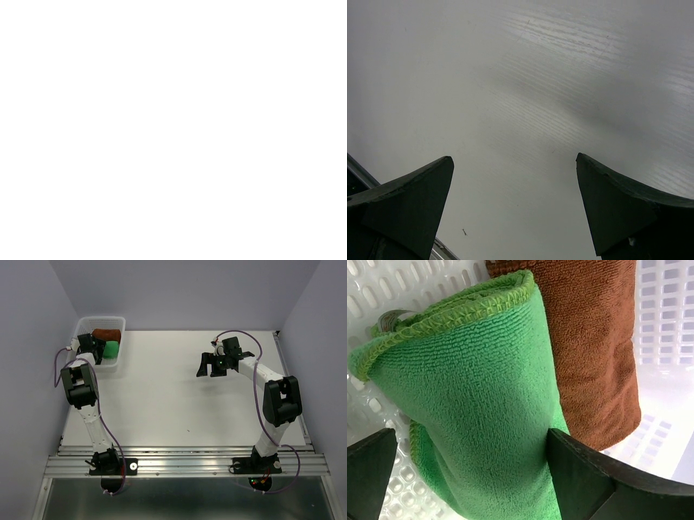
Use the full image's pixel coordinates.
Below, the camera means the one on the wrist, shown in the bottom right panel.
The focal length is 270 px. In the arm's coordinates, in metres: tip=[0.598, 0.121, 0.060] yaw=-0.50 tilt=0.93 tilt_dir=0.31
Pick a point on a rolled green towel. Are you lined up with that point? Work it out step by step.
Rolled green towel: at (472, 406)
Spot straight below the gripper: (470, 432)
Offset right in the image ≈ -0.025 m
Offset up in the image ≈ 0.026 m
Image right, in the arm's axes = (cos(yaw), sin(yaw)) = (cos(-0.50), sin(-0.50)) = (0.878, -0.479)
Image up, in the arm's axes = (-sin(yaw), cos(yaw)) = (0.479, 0.878)
Move = offset right · image right + offset up · image up = -0.025 · (0.878, -0.479) + 0.026 · (0.479, 0.878) = (-0.009, 0.035) m
New position = tip + move = (0.598, 0.121) + (-0.009, 0.035) = (0.589, 0.156) m
Distance to move = √((-0.009)² + 0.035²) = 0.036 m
Lined up (within 0.02 m)? 0.036 ≥ 0.02, so no
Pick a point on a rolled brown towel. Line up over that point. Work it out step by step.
Rolled brown towel: at (590, 336)
Spot straight below the gripper: (470, 432)
Offset right in the image ≈ 0.058 m
Offset up in the image ≈ 0.050 m
Image right, in the arm's axes = (cos(yaw), sin(yaw)) = (cos(-0.50), sin(-0.50)) = (0.878, -0.479)
Image up, in the arm's axes = (-sin(yaw), cos(yaw)) = (0.479, 0.878)
Move = offset right · image right + offset up · image up = 0.058 · (0.878, -0.479) + 0.050 · (0.479, 0.878) = (0.075, 0.016) m
New position = tip + move = (0.598, 0.121) + (0.075, 0.016) = (0.673, 0.137) m
Distance to move = √(0.075² + 0.016²) = 0.077 m
Lined up before the move (within 0.02 m)? 0.077 ≥ 0.02, so no
